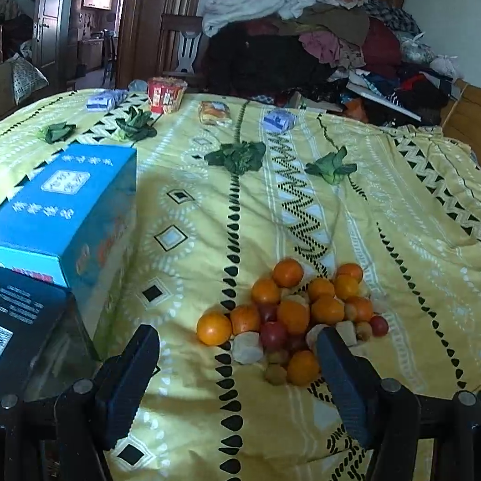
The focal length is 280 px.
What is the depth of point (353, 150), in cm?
84.6
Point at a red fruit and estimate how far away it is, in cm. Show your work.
Pixel: (273, 334)
Edges: (260, 339), (287, 332)
Span in the image = √((287 − 260)² + (339 − 332)²) = 28 px
Real span ≈ 2.8 cm
Depth = focal length × real span ÷ span in the image = 280 × 2.8 ÷ 28 = 28.0 cm
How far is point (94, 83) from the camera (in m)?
3.096
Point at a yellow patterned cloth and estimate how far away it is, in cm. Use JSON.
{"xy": [227, 457], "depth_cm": 19.6}
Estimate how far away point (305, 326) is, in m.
0.292
